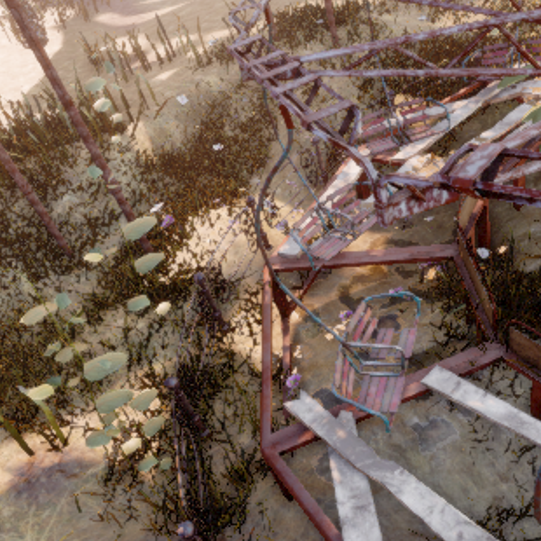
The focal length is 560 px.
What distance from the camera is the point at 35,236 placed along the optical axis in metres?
12.0

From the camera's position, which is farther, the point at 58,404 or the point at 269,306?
the point at 58,404

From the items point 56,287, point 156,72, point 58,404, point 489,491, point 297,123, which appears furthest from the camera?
point 156,72

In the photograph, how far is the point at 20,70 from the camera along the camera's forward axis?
67.7 ft

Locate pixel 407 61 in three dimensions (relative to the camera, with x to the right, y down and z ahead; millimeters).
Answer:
(3040, -4439, 12630)

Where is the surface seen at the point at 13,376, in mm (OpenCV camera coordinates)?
(-3868, 1662, 8731)

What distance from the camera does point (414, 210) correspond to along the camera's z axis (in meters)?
2.63

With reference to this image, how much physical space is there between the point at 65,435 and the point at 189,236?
163 inches

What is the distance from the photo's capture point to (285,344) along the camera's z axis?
8.01 m

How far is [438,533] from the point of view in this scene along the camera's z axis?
13.5 ft

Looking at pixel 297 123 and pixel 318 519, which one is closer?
pixel 318 519

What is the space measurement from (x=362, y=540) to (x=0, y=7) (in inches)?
1074

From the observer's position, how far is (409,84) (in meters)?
11.3

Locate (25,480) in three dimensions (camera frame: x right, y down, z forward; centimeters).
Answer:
(-318, 279, 732)

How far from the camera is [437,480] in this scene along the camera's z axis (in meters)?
5.63

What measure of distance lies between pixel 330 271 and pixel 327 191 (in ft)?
4.31

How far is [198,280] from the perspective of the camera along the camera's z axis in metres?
8.13

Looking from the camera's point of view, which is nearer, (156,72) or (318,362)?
(318,362)

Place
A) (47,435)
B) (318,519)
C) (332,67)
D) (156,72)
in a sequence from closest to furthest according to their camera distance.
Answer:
1. (318,519)
2. (47,435)
3. (332,67)
4. (156,72)

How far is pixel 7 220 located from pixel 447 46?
9.84 m

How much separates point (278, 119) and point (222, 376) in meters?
7.54

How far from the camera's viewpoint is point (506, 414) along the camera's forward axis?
4.86 metres

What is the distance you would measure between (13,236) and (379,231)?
7.41 meters
